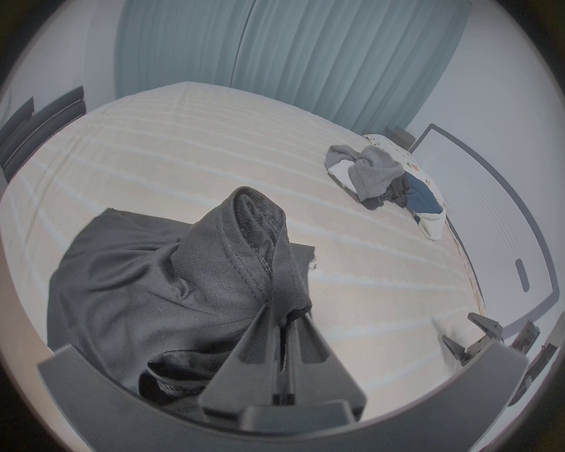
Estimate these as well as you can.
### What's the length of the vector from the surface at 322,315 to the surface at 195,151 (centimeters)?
roughly 36.8 centimeters

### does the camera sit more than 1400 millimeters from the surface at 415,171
Nope

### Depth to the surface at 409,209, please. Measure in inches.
Approximately 18.0 inches.

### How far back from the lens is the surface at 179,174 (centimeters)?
Roughly 22.4 centimeters.

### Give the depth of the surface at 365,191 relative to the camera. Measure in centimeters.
Around 31.9 centimeters.

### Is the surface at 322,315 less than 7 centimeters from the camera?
Nope

